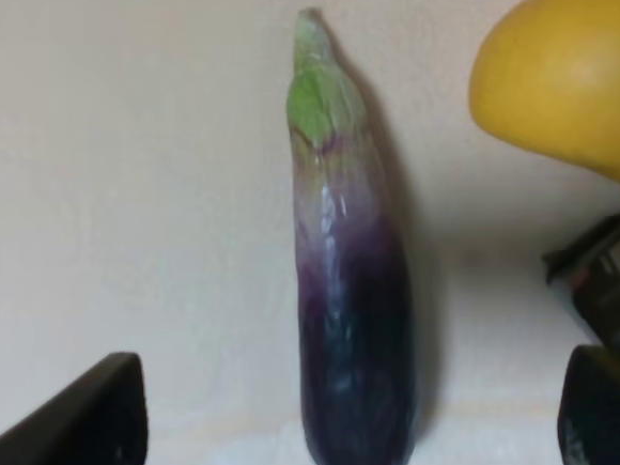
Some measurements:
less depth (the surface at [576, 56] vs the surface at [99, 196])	surface at [576, 56]
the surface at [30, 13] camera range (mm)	191
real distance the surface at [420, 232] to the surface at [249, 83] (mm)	67
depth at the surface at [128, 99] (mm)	194
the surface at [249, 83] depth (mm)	191
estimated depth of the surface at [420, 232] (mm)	196
